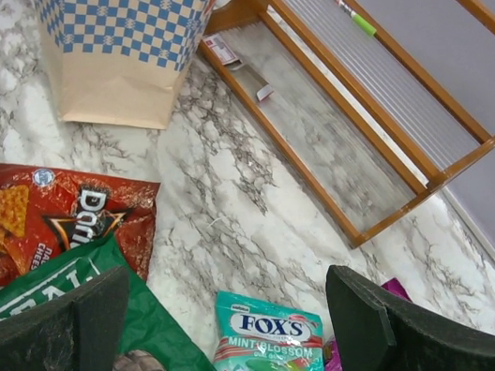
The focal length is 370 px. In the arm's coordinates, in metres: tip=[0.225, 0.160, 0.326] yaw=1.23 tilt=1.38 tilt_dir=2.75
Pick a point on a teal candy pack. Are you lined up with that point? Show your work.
Teal candy pack: at (268, 355)
Going straight down, the gripper lands at: (173, 368)
Gap right in the image ≈ 0.103 m
Gap up in the image ≈ 0.014 m
Image right, in the arm's axes = (cos(yaw), sin(yaw)) = (cos(1.23), sin(1.23)) = (0.334, 0.942)
Image up, in the arm's axes = (-sin(yaw), cos(yaw)) = (-0.942, 0.334)
Move = gap right · image right + gap up · image up = 0.103 · (0.334, 0.942) + 0.014 · (-0.942, 0.334) = (0.021, 0.102) m
Target = tip + move = (0.225, 0.160) + (0.021, 0.102) = (0.246, 0.262) m
Length of the move = √(0.021² + 0.102²) = 0.104 m
Lined up (within 0.02 m)? 0.104 ≥ 0.02, so no
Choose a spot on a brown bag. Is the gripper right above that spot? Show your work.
Brown bag: at (118, 55)
Going straight down, the gripper lands at: (173, 368)
Gap right in the image ≈ -0.102 m
Gap up in the image ≈ 0.353 m
Image right, in the arm's axes = (cos(yaw), sin(yaw)) = (cos(1.23), sin(1.23)) = (0.334, 0.942)
Image up, in the arm's axes = (-sin(yaw), cos(yaw)) = (-0.942, 0.334)
Move = gap right · image right + gap up · image up = -0.102 · (0.334, 0.942) + 0.353 · (-0.942, 0.334) = (-0.367, 0.022) m
Target = tip + move = (0.225, 0.160) + (-0.367, 0.022) = (-0.142, 0.182) m
Length of the move = √((-0.367)² + 0.022²) = 0.368 m
Lined up (within 0.02 m)? 0.368 ≥ 0.02, so no
